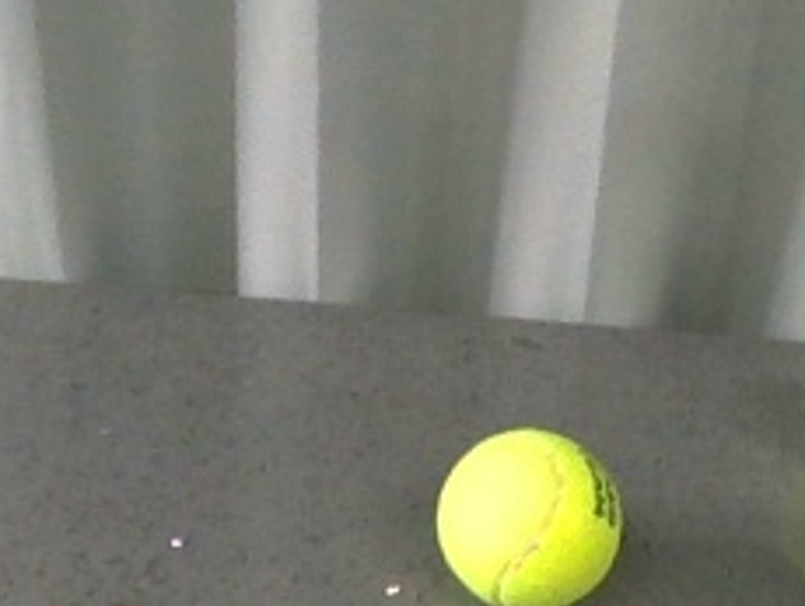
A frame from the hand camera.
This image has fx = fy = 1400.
The tennis ball at [526, 506] is roughly 0.066 meters across.
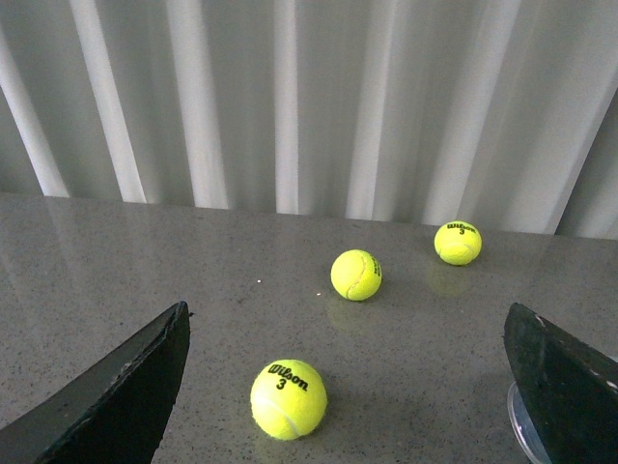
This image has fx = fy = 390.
The yellow ball at [458, 242] is roughly 0.067 meters across.
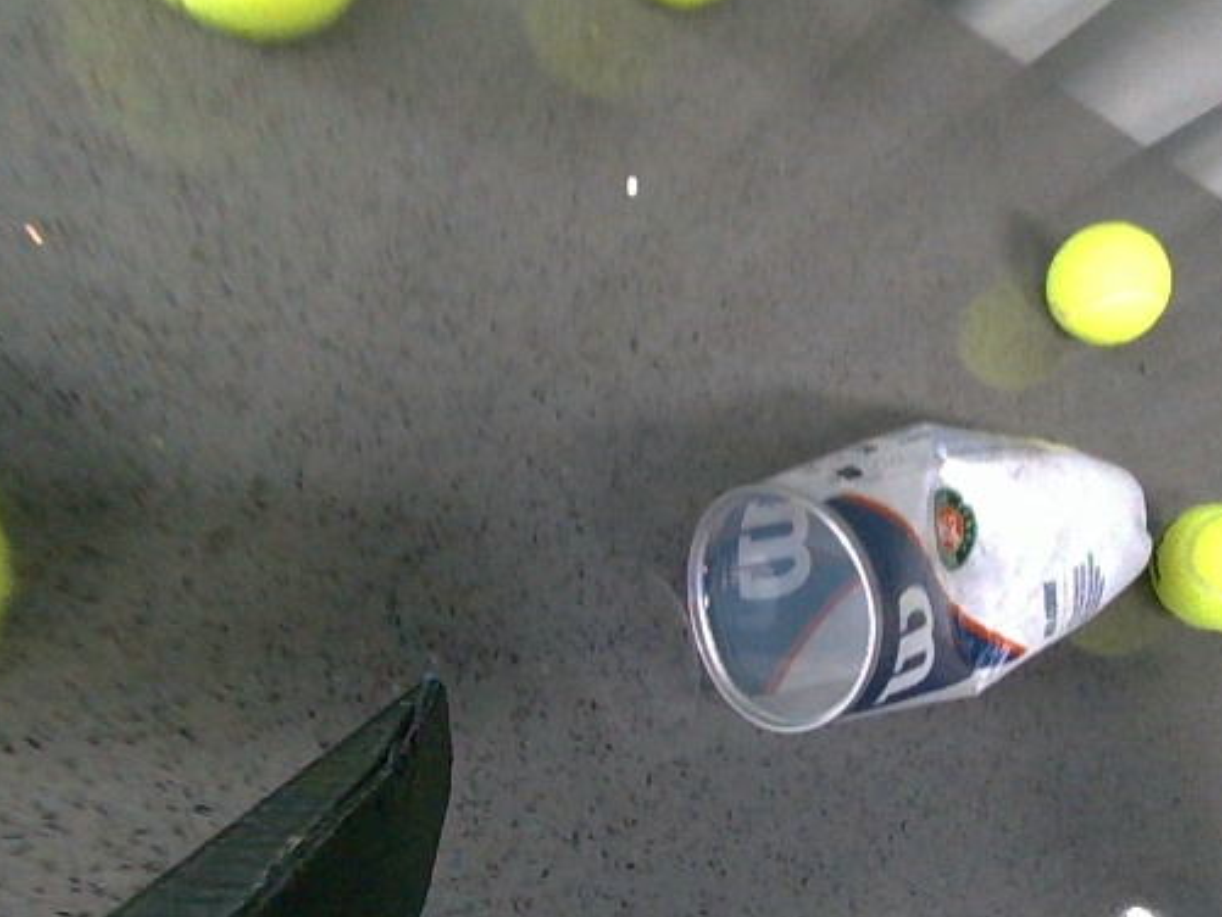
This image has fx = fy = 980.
The can at [879, 579] is roughly 0.089 meters across.
